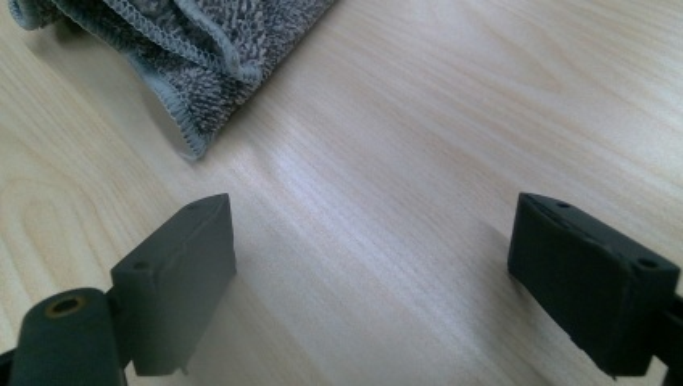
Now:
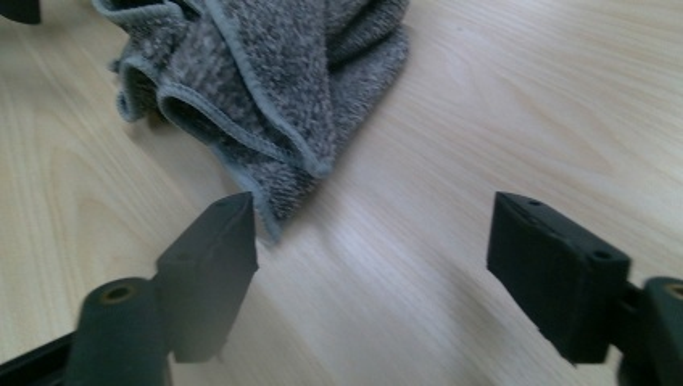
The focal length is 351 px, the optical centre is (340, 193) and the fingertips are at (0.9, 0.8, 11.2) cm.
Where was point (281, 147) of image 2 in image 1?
[204, 50]
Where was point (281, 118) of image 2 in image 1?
[200, 13]
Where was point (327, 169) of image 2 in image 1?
[255, 73]
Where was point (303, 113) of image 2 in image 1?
[228, 11]
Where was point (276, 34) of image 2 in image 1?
out of view
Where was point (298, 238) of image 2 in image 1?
[227, 156]
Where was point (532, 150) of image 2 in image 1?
[482, 67]
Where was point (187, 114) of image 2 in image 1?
[88, 8]
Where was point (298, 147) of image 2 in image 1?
[222, 47]
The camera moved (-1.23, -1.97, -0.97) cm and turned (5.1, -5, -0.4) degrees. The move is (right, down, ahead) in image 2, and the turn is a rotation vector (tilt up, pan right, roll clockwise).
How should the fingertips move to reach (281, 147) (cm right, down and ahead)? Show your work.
Match in image 1: (204, 50)
Lens distortion: small
Corrected for the turn = (204, 50) rotated by (-5.1, 5, 0.4) degrees = (243, 88)
Shift in y = 88 - 147 = -59 px
Pixels from centre = 88 - 193 = -105 px
Depth = (focal length · move down - pixels from centre · move ahead) / shift = (351 · (-1.97) - (-105) · (-0.97)) / (-59) = (-691.47 - 101.85) / (-59) = -793.32 / (-59) = 13.4 cm
Right of the camera = (x - centre x) · depth / focal length = (281 - 340) · 13.4 / 351 = -2.3 cm
Down from the camera = (y - centre y) · depth / focal length = (147 - 193) · 13.4 / 351 = -1.8 cm
Offset = (right, down, depth) - fingertips = (-2.3, -1.8, 13.4) - (0.9, 0.8, 11.2) = (-3.2, -2.6, 2.2) cm
Is that point where the fingertips would close? no
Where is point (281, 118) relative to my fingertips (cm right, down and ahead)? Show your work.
Match in image 1: (200, 13)
Lens distortion: small
Corrected for the turn = (200, 13) rotated by (-5.1, 5, 0.4) degrees = (240, 55)
Shift in y = 55 - 118 = -63 px
Pixels from centre = 55 - 193 = -138 px
Depth = (focal length · move down - pixels from centre · move ahead) / shift = (351 · (-1.97) - (-138) · (-0.97)) / (-63) = (-691.47 - 133.86) / (-63) = -825.33 / (-63) = 13.1 cm
Right of the camera = (x - centre x) · depth / focal length = (281 - 340) · 13.1 / 351 = -2.2 cm
Down from the camera = (y - centre y) · depth / focal length = (118 - 193) · 13.1 / 351 = -2.8 cm
Offset = (right, down, depth) - fingertips = (-2.2, -2.8, 13.1) - (0.9, 0.8, 11.2) = (-3.1, -3.6, 1.9) cm
Is that point where the fingertips would close? no
